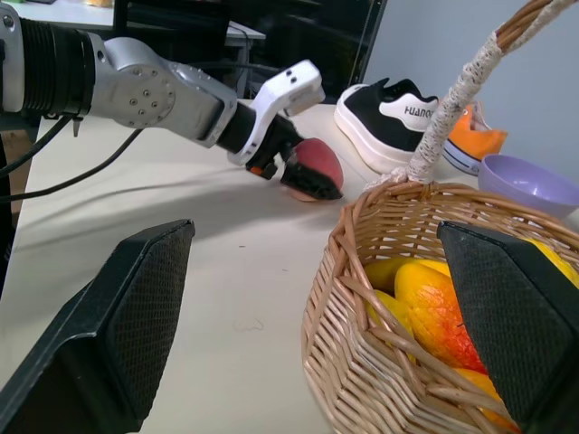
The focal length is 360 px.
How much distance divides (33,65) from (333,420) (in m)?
0.278

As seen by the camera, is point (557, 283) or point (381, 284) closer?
point (557, 283)

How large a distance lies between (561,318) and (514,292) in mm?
11

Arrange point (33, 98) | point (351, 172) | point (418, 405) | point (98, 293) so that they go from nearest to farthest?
point (98, 293), point (418, 405), point (33, 98), point (351, 172)

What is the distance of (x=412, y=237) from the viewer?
29.7 cm

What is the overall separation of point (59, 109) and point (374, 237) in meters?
0.244

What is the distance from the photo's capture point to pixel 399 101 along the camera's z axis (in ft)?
1.598

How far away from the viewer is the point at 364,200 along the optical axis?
0.802ft

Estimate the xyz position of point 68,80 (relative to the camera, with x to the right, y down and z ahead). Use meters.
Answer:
(-0.140, -0.088, 0.228)

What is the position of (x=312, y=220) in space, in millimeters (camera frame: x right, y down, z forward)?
(30, 4, 388)

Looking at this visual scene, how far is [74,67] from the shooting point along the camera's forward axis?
8.97 inches

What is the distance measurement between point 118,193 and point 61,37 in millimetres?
162

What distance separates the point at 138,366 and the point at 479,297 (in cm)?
7.4

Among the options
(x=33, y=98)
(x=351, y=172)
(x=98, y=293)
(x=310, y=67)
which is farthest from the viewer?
(x=351, y=172)

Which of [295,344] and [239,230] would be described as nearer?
[295,344]

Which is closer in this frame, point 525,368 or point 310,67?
point 525,368

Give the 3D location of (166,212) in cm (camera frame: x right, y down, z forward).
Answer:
(-11.6, -0.4, 34.8)

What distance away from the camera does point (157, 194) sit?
368 mm

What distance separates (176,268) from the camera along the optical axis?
0.284ft

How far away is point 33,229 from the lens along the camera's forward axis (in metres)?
0.294

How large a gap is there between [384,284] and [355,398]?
0.110 meters

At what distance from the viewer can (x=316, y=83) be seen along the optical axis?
316 millimetres

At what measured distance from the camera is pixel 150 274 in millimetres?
71
